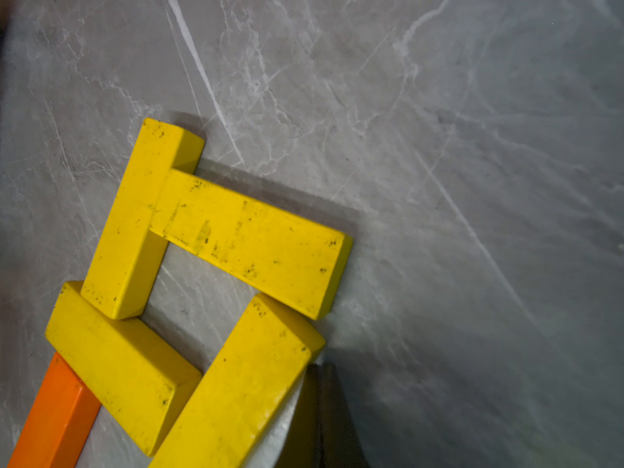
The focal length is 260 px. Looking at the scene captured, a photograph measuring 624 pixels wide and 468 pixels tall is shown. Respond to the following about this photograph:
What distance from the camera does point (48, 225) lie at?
0.601 feet

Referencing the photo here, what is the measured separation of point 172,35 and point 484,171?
7.33 inches

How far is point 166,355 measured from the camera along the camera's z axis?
12.3 centimetres

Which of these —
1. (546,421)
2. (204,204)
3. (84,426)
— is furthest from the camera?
(84,426)

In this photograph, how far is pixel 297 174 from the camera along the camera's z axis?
11.5cm

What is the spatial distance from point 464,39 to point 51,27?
0.312m

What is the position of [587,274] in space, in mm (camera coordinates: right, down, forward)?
(82, 11, 75)

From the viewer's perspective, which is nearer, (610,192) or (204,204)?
(610,192)

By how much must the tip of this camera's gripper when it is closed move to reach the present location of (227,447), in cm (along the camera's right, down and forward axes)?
(-3.4, 2.3, 0.1)

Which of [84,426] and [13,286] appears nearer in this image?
[84,426]

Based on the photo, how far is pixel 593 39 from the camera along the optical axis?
8.0cm

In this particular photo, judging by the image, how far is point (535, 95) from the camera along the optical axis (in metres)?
0.085

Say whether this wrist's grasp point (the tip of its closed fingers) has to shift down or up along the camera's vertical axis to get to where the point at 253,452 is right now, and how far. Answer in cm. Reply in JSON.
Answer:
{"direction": "down", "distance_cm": 2.9}

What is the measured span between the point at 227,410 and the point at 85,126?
196mm

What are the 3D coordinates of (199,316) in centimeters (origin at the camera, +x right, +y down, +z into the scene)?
(-5.3, 3.6, 12.7)

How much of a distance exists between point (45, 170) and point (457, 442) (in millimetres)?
282

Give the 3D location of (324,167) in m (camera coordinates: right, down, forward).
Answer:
(0.005, -0.027, 0.111)

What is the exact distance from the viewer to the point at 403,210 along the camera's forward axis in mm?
97

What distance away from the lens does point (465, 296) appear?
0.282 ft

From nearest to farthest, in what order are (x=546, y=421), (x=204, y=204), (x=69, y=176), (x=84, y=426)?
(x=546, y=421)
(x=204, y=204)
(x=84, y=426)
(x=69, y=176)

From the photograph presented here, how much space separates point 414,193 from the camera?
0.315ft

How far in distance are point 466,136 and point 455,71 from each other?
2.5 centimetres

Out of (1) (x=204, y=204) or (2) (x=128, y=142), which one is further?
(2) (x=128, y=142)

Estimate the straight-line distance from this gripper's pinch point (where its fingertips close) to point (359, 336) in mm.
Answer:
19

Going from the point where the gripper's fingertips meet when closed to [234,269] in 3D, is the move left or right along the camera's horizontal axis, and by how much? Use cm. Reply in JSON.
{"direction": "left", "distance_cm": 3.4}

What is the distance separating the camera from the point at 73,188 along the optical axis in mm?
178

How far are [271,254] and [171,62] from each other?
13.7 centimetres
